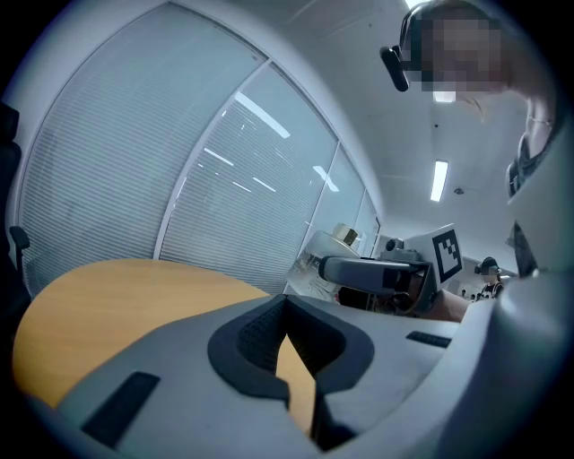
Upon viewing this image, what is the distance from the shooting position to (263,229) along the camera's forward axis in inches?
39.30

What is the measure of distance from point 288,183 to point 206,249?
76.3 cm

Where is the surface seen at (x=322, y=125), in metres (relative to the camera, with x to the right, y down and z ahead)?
(0.354, -1.034, 1.148)

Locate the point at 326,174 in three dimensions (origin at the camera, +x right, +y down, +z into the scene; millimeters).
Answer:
(401, -562, 1315)

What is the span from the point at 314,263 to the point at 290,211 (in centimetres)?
99.1

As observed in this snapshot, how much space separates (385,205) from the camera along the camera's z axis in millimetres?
3075

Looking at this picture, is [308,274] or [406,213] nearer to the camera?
[308,274]

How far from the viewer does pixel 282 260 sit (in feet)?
3.891

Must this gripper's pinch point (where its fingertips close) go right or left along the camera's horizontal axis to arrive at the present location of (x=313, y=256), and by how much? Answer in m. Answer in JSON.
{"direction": "right", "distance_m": 0.022}

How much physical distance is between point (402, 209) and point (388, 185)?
0.837 metres

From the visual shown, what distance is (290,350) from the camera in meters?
0.375

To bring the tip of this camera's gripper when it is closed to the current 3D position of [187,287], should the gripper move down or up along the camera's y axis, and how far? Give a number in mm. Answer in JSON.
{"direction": "down", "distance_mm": 207}

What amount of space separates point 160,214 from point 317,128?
1.428 m

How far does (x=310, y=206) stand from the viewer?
1.267m

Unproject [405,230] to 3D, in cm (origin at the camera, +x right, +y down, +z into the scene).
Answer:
(310.2, 5.6, 288.4)

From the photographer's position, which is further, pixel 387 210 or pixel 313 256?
pixel 387 210

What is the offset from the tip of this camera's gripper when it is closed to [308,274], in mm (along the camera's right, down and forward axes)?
(17, -1, 39)

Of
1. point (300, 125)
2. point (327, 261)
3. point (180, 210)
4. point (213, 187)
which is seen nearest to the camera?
point (327, 261)

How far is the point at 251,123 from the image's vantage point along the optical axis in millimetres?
750

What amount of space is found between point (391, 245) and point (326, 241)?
0.368 feet

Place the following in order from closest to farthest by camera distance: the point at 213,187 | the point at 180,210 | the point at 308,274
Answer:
the point at 308,274, the point at 180,210, the point at 213,187

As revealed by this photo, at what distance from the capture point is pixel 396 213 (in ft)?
10.093

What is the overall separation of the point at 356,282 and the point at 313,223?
1.245 metres

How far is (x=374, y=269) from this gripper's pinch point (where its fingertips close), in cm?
7.5

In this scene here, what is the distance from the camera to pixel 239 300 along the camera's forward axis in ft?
1.908

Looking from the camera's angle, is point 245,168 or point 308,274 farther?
point 245,168

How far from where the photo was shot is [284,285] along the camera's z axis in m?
1.280
